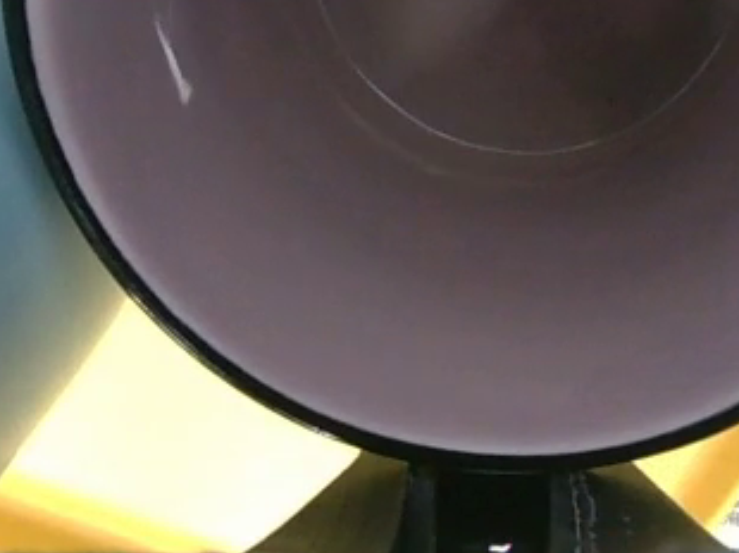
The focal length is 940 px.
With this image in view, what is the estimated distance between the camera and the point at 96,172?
0.300 ft

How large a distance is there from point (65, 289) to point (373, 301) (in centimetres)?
3.2

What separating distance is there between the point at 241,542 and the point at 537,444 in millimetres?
156

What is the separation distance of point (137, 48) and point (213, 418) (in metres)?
0.130

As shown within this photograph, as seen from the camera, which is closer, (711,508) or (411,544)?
(411,544)

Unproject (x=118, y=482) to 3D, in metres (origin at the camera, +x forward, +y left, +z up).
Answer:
(0.231, 0.059, -0.049)

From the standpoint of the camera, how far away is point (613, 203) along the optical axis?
0.408ft

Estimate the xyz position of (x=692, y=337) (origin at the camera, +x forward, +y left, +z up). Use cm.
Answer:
(9.5, -3.4, -0.6)

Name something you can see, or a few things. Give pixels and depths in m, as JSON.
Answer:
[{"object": "purple-grey cup", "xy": [516, 53], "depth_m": 0.147}]

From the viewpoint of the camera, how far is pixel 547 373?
99 millimetres

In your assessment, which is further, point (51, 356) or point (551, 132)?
point (551, 132)

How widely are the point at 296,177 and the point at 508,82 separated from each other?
4.7 cm

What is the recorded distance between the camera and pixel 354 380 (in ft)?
0.323

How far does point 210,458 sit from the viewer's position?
0.223 m

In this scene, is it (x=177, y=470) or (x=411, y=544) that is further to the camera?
(x=177, y=470)

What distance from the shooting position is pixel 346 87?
0.143m

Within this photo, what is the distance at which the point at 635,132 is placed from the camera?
140mm

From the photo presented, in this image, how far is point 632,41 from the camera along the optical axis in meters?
0.142
